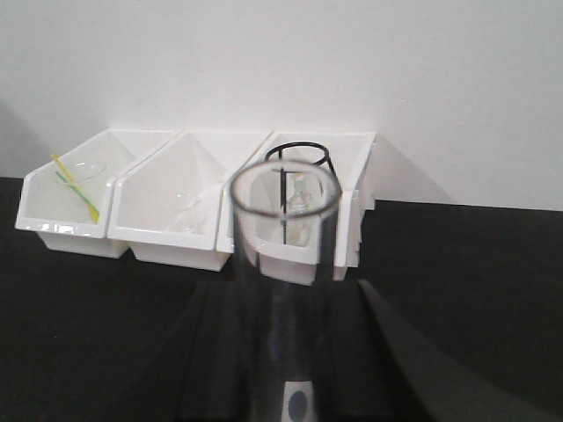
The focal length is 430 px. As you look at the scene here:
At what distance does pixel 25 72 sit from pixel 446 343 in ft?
2.609

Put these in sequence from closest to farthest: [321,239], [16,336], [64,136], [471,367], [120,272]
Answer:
[321,239]
[471,367]
[16,336]
[120,272]
[64,136]

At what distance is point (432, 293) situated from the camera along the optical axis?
0.491 metres

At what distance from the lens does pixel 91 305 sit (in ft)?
1.761

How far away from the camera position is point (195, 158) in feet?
2.364

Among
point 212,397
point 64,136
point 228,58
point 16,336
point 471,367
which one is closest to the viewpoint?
point 212,397

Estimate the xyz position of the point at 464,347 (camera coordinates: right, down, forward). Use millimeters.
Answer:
(175, 145, 423)

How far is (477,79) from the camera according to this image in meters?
0.552

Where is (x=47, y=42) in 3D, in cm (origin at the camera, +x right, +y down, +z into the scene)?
(-39.0, -25.9, 73.1)

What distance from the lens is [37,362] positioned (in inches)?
18.35

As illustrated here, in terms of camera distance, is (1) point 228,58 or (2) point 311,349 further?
(1) point 228,58

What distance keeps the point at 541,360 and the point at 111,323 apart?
0.446 metres

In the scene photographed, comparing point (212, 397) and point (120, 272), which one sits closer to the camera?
point (212, 397)

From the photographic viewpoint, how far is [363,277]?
1.721 feet

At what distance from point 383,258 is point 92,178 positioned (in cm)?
47.0

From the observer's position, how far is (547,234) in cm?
55.9

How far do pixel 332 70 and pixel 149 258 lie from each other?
1.181 feet

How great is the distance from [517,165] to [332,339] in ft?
1.921

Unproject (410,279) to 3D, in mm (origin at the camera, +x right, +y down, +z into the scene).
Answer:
(151, 96, 514)

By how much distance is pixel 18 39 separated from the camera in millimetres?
745

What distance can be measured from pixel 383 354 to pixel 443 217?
22.40 inches

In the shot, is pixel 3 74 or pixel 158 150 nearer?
pixel 158 150

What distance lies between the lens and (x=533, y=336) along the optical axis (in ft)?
1.400
